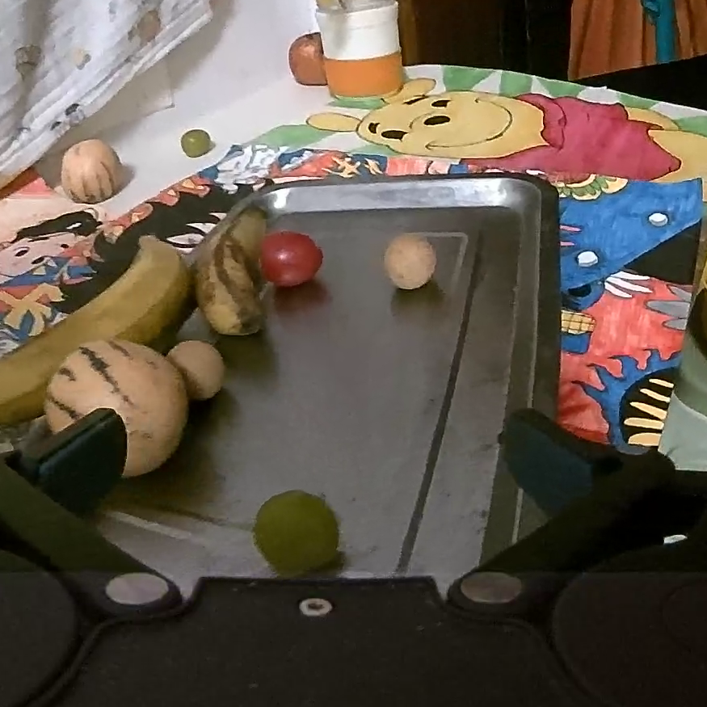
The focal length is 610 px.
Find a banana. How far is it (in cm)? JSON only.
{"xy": [149, 300], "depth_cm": 26.2}
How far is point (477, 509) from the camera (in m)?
0.18
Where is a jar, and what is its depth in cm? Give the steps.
Pixel: (359, 31)
Edges: (322, 49), (399, 39)
Size in pixels = √((399 − 322)² + (49 − 39)²) = 78 px
True size ≈ 7.5 cm
Distance = focal length × true size ÷ size in pixels = 610 × 7.5 ÷ 78 = 58.7 cm
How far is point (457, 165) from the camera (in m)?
0.39
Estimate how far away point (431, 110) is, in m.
0.54
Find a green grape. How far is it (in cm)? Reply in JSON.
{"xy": [297, 531], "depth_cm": 17.0}
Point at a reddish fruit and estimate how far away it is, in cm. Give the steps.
Pixel: (288, 257)
Edges: (260, 259), (321, 259)
Size in pixels = 321 − 260 = 61 px
True size ≈ 3.2 cm
Distance = focal length × true size ÷ size in pixels = 610 × 3.2 ÷ 61 = 32.0 cm
